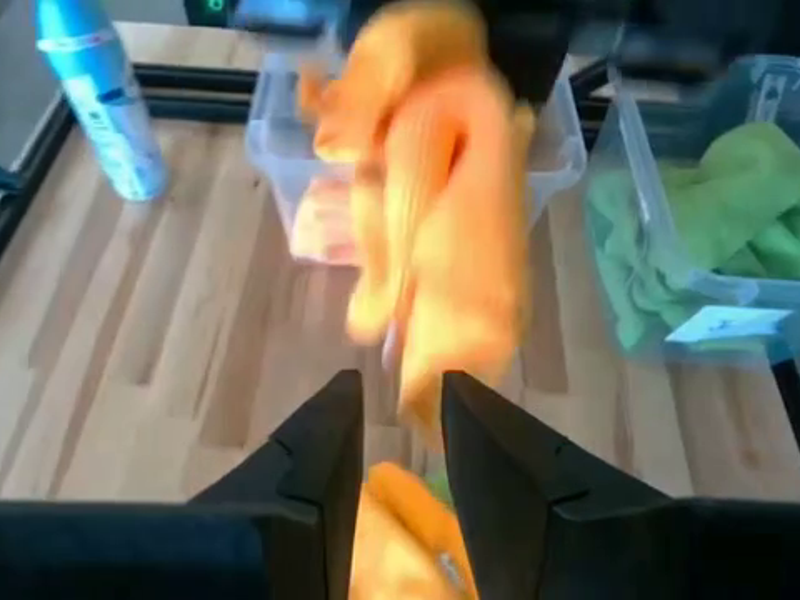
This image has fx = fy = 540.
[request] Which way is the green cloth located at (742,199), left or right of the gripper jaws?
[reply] right
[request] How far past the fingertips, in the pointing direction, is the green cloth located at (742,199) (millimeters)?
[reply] 321 millimeters
